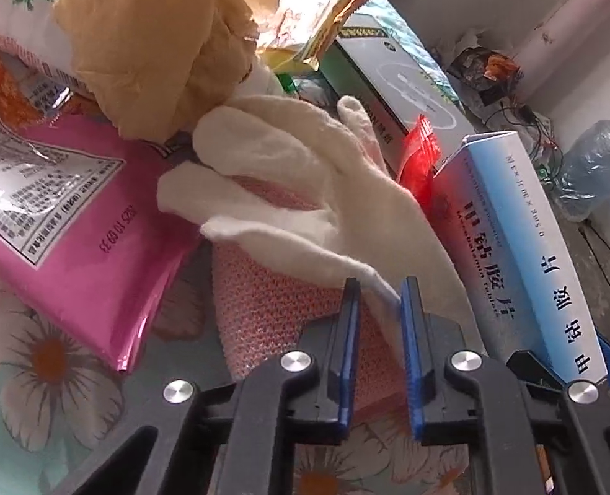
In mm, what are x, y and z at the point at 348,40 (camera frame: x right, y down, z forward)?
(25, -142, 234)

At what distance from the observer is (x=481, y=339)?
155mm

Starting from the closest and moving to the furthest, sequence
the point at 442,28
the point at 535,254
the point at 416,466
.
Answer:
1. the point at 535,254
2. the point at 416,466
3. the point at 442,28

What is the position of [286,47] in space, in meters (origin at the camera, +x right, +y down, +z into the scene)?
(-0.013, -0.100, 0.176)

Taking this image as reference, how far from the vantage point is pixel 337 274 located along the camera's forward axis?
4.80 inches

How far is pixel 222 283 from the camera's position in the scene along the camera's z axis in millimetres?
136

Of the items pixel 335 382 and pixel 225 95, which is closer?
pixel 335 382

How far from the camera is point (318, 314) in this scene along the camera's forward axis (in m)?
0.14

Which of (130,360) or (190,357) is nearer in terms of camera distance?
(130,360)

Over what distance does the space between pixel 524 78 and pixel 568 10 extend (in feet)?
1.16

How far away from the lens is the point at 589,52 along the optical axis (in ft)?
3.59

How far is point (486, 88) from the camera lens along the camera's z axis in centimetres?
113.7

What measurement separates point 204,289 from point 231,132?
6.9cm

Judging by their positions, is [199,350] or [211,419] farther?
[199,350]

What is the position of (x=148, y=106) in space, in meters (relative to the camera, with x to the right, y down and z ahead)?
(-0.056, -0.045, 0.118)

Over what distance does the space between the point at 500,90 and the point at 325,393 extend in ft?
4.58

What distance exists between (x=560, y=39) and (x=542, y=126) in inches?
14.66

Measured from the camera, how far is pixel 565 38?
1034 mm

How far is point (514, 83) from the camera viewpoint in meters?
1.19

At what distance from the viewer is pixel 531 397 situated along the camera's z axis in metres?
0.07

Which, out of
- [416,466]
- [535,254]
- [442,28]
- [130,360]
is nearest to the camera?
[130,360]

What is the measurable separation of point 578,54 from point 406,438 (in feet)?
5.60

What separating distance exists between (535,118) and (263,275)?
154.7cm
